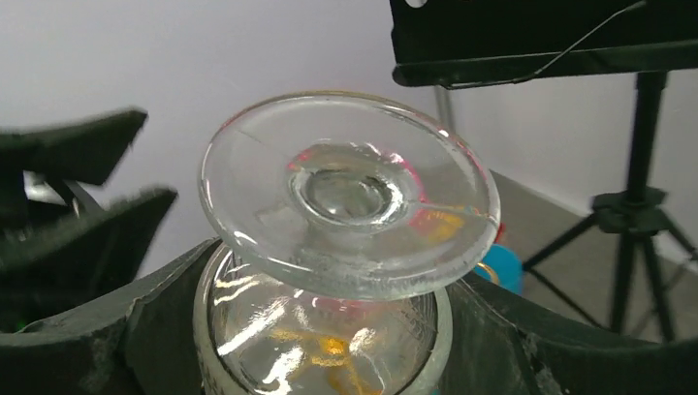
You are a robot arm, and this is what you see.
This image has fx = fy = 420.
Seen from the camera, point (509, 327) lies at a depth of 0.079 metres.
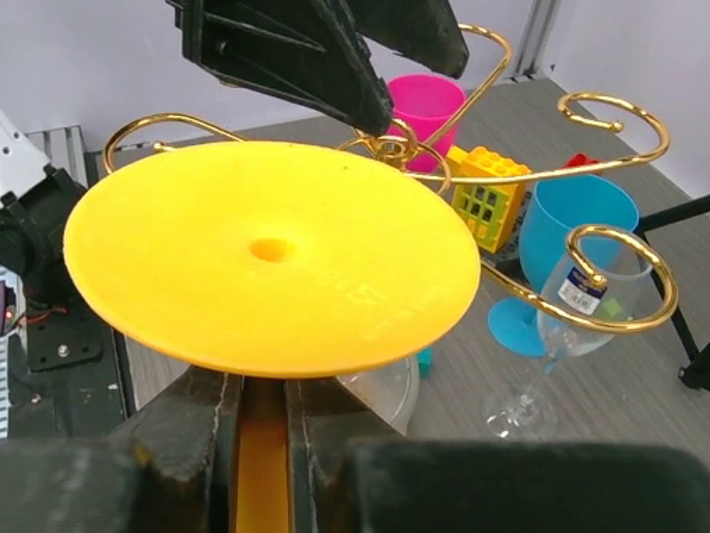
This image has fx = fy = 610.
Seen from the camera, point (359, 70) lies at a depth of 0.220 metres.
